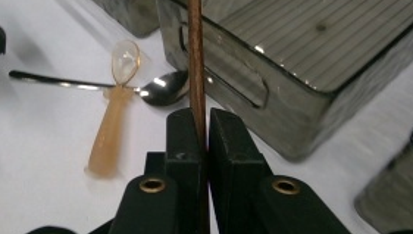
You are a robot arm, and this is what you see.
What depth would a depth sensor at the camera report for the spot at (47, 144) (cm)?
24 centimetres
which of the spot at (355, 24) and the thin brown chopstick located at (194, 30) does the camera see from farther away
The spot at (355, 24)
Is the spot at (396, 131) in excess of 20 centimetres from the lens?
Yes
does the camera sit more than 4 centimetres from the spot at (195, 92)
Yes
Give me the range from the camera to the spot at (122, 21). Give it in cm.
31 centimetres
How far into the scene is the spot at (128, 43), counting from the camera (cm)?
31 centimetres
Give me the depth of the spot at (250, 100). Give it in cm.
22 centimetres
